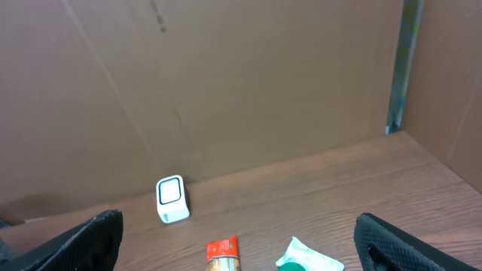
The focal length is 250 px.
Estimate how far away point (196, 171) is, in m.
0.887
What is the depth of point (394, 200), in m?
0.648
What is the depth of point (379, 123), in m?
0.835
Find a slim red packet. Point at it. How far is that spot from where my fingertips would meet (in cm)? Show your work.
Where the fingertips would meet: pixel (238, 224), depth ≈ 9.5 cm
Slim red packet: pixel (223, 249), depth ≈ 61.3 cm
Forward = object depth − fingertip depth = 61.3 − 9.5 = 51.8 cm
Right of the fingertips ≈ -3.9 cm
Down from the fingertips ≈ 25.5 cm
Straight-line distance = √(forward² + right² + down²) = √(51.8² + (-3.9)² + 25.5²) = 57.9 cm
